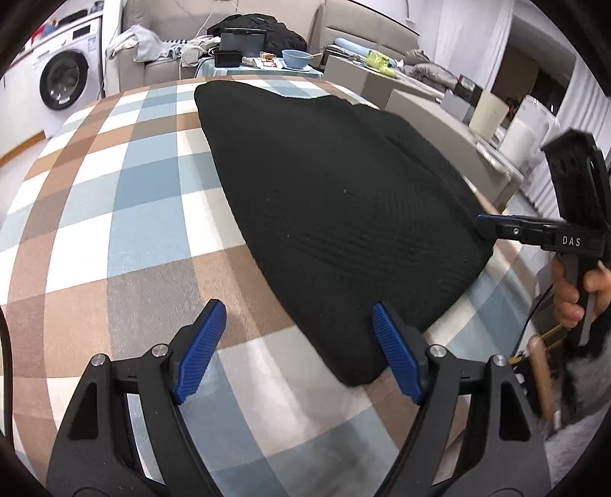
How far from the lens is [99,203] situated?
164mm

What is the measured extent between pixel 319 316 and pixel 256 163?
0.454 ft

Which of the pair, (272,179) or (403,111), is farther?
(403,111)

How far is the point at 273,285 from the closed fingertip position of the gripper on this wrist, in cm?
2.6

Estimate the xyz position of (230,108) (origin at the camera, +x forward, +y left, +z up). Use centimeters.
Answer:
(24.5, 8.3, 16.2)

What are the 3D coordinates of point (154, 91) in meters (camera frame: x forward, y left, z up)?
(0.367, 0.321, 0.332)

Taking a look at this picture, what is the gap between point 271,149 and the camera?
0.21 metres

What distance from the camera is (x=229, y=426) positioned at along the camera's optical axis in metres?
0.09

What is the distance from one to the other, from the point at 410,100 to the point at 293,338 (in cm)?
61.5

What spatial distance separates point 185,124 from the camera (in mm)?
276

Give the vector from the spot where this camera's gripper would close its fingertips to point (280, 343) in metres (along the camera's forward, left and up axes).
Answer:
(0.001, 0.011, -0.027)

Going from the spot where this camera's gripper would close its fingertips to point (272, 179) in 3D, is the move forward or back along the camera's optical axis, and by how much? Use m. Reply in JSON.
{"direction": "forward", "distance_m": 0.058}

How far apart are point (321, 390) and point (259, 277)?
3.32 inches

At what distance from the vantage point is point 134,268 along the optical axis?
0.14 meters

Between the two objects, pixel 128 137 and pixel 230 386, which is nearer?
pixel 230 386

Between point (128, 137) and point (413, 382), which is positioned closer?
point (413, 382)

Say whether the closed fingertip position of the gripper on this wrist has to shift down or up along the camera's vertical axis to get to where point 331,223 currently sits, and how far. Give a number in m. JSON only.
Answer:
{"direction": "up", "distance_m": 0.048}

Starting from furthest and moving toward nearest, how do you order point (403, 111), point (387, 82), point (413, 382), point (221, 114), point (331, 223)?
point (387, 82) → point (403, 111) → point (221, 114) → point (331, 223) → point (413, 382)

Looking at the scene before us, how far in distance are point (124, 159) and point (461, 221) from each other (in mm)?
389

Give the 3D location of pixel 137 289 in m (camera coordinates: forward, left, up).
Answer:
(0.130, 0.110, -0.033)

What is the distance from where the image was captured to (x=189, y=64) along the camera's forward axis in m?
1.21

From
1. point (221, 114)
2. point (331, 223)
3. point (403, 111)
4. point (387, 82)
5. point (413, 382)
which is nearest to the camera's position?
point (413, 382)

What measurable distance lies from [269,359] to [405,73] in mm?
3113

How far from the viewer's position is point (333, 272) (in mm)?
148

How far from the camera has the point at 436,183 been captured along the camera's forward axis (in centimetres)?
22.8

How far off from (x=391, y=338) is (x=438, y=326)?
0.10 m
